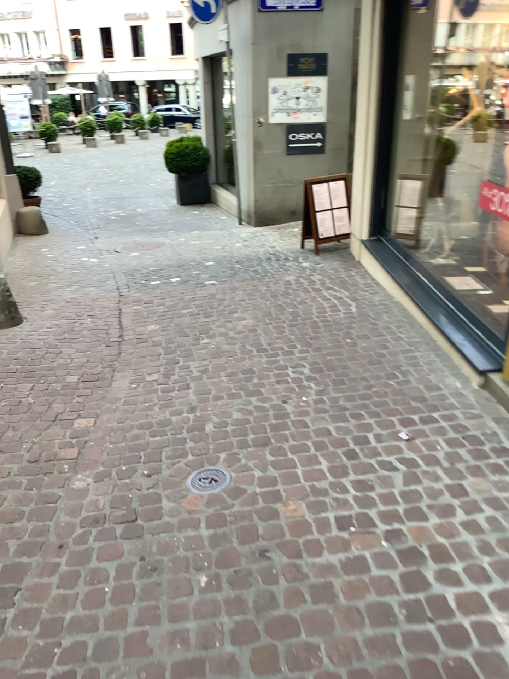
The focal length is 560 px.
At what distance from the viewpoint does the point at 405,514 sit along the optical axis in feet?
7.31

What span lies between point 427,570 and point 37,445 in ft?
6.39

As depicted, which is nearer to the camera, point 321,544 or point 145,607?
point 145,607

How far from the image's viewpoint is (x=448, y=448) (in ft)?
8.66

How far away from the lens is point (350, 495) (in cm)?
236

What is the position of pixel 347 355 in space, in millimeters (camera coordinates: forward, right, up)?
(3730, 622, -155)

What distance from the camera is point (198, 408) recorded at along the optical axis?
3176 millimetres

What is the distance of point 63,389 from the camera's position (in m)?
3.47

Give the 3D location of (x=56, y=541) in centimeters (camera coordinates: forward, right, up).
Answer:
(220, -77, -82)

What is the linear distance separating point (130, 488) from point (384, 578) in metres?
1.16

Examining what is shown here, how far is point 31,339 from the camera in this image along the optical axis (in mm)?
4324

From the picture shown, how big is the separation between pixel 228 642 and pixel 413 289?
10.6ft

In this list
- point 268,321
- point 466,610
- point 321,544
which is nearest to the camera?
point 466,610

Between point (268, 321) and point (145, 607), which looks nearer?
point (145, 607)

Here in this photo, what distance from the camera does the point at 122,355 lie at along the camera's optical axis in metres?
3.97

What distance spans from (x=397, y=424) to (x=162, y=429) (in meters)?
1.23

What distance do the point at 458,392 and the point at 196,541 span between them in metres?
1.75

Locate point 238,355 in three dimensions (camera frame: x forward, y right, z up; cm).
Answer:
(385, -10, -16)

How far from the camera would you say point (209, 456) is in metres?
2.72

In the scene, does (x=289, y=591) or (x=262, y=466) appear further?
(x=262, y=466)

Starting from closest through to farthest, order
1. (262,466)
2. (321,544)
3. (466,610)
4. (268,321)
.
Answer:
(466,610) → (321,544) → (262,466) → (268,321)

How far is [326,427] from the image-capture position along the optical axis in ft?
9.51

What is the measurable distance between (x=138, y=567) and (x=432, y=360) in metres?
2.27
